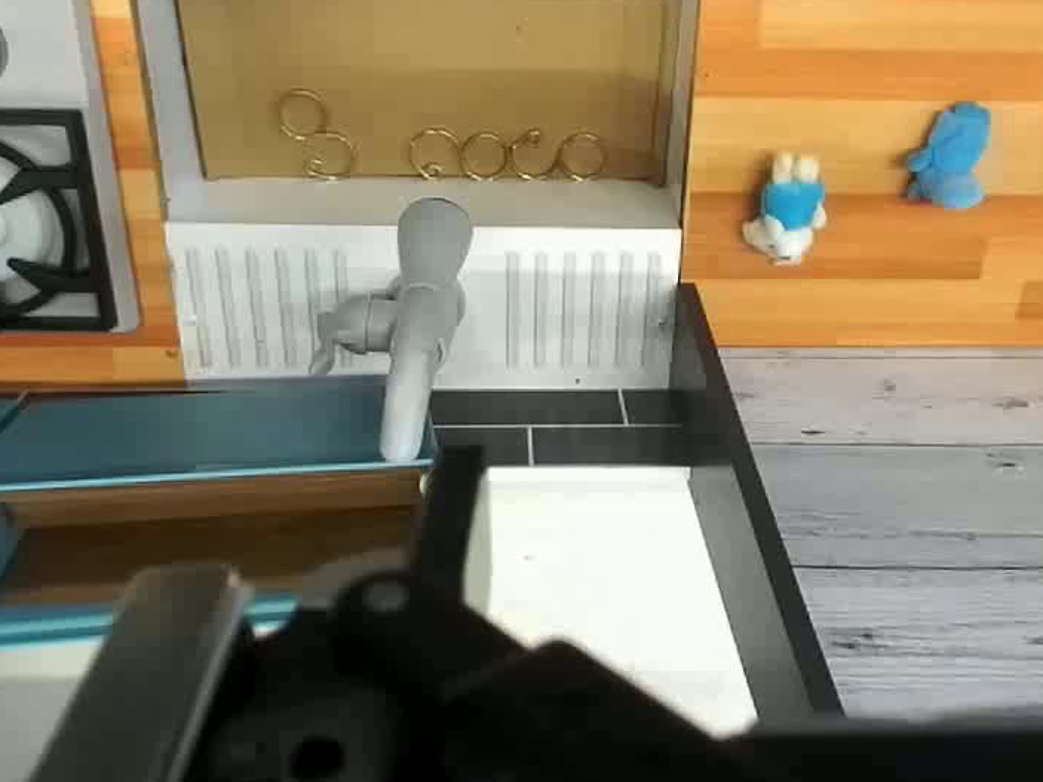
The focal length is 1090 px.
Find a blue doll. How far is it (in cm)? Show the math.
Location: (948, 158)
Endpoints: (942, 206), (952, 104)
Size in the image = √((952 − 942)² + (206 − 104)²) = 102 px
Actual size ≈ 6.3 cm
Distance from the camera = focal length × actual size ÷ size in the image = 1090 × 6.3 ÷ 102 = 67.3 cm
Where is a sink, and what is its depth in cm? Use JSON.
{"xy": [433, 43], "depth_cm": 71.3}
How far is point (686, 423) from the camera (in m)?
0.698
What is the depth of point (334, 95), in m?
0.729
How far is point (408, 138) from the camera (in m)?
0.747
